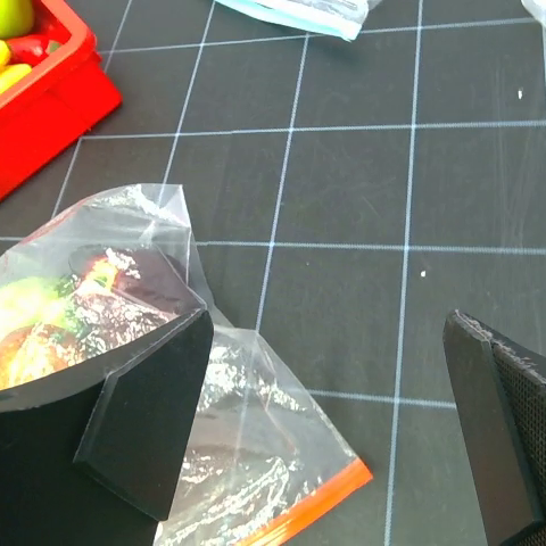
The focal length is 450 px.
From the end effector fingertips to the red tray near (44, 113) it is 37.3 cm.
